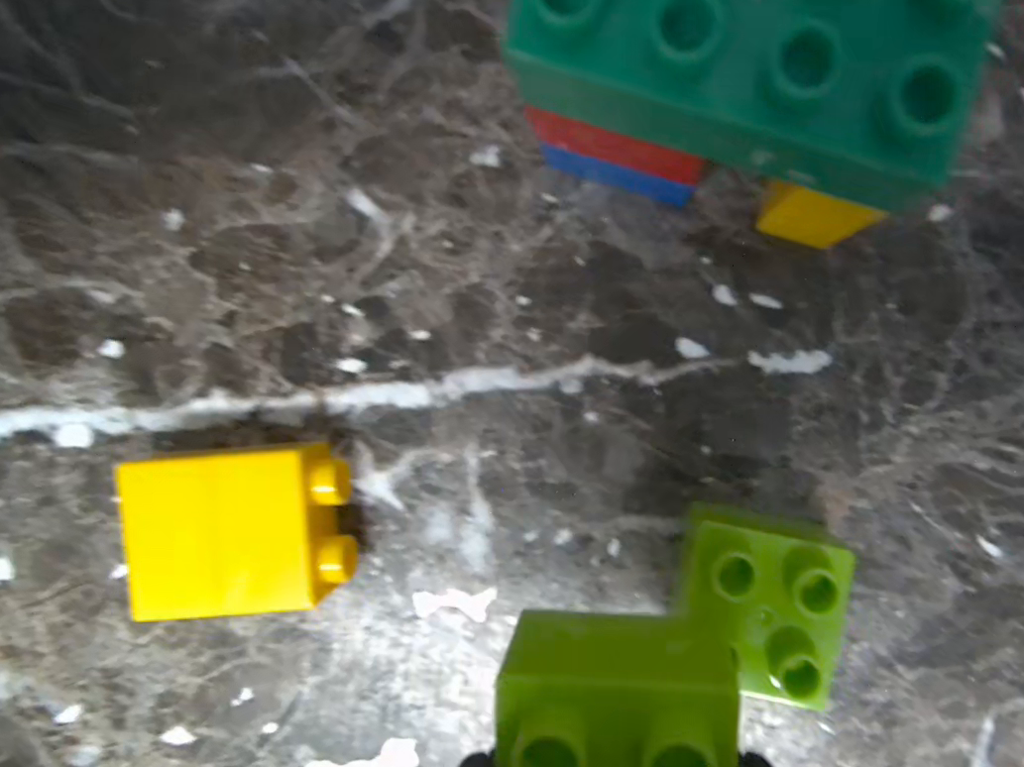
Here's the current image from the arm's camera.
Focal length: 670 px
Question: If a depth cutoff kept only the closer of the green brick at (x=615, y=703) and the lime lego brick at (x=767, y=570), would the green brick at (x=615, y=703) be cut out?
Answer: No.

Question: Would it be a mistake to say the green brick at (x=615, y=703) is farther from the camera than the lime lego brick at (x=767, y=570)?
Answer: Yes.

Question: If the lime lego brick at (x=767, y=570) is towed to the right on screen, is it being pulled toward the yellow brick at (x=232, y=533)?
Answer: No.

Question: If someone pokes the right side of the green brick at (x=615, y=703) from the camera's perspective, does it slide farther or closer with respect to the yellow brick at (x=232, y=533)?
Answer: Closer.

